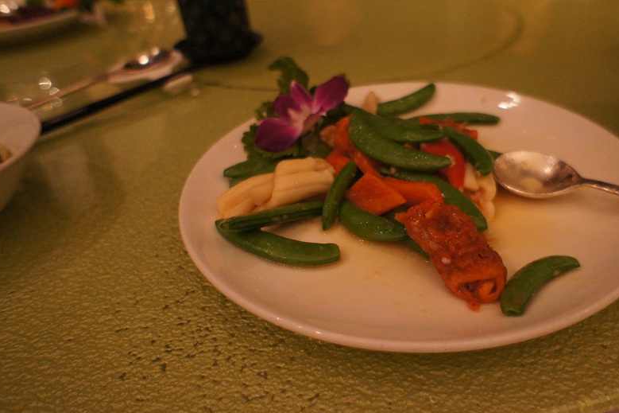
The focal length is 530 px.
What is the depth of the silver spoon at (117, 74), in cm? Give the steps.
Opposite edges: (33, 109), (174, 49)
Actual span across the line of sight ≈ 14.1 cm
Span in pixels = √((174 − 33)² + (109 − 49)²) = 153 px
Distance from the camera = focal length × actual span ÷ span in pixels = 530 × 14.1 ÷ 153 = 48.8 cm
